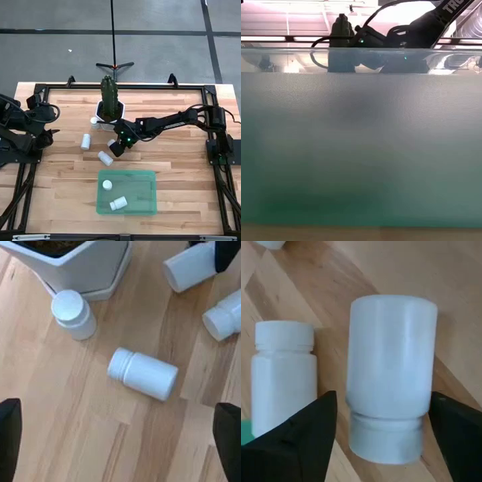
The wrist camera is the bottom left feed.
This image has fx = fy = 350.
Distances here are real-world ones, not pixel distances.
As the crow flies, the spot at (18,282) to the spot at (163,432) is 0.268 m.
Seen from the camera, the spot at (18,282) lies at a depth of 0.462 m.
The real-world distance between the spot at (165,447) and the spot at (75,422) is approximately 0.107 m.
The photo places the spot at (75,422) at a depth of 0.414 m.
The spot at (7,424) is at a depth of 0.088 m.
The spot at (163,432) is at a depth of 0.402 m.
The spot at (165,447) is at a depth of 0.398 m.
The distance from the camera to the spot at (93,446) is 0.407 m.
